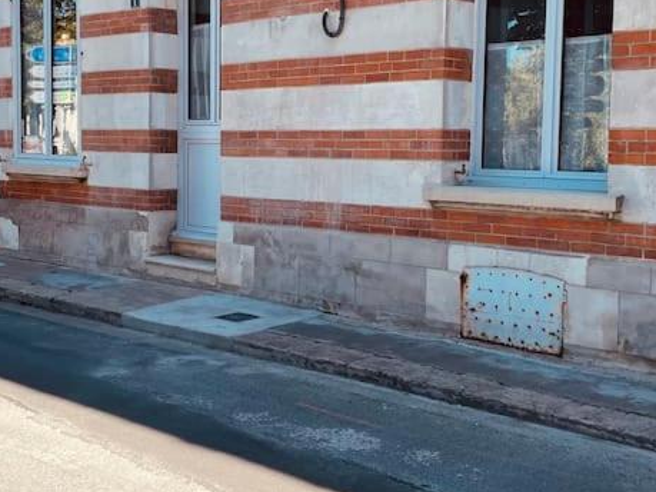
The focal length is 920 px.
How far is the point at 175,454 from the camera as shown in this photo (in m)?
4.76

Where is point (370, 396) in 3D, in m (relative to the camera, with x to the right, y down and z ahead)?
(0.27, 0.95, 5.86)

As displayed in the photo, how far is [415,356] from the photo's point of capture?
6522mm

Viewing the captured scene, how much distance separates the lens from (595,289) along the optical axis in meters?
6.32

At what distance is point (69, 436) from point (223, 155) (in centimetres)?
427

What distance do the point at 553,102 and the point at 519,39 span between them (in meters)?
0.60

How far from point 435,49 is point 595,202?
5.77 feet

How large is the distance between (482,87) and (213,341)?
288 cm

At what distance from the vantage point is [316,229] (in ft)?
26.3

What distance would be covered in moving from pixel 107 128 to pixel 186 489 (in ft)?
21.1

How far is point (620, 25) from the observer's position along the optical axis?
19.9 feet

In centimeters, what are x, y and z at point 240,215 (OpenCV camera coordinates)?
(-82, -29, 865)

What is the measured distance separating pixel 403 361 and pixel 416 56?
2.39m

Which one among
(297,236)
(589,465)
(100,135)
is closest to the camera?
(589,465)

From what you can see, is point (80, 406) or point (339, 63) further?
point (339, 63)

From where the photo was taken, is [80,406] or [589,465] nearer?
[589,465]

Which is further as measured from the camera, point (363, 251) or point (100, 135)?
point (100, 135)

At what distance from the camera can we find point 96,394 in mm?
5808

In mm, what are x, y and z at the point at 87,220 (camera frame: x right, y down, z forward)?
(-2717, -286, 10323)

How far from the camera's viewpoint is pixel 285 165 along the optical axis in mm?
8227

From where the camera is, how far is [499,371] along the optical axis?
6177 mm

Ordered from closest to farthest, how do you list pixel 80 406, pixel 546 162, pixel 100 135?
pixel 80 406 → pixel 546 162 → pixel 100 135

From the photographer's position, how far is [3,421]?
17.1ft
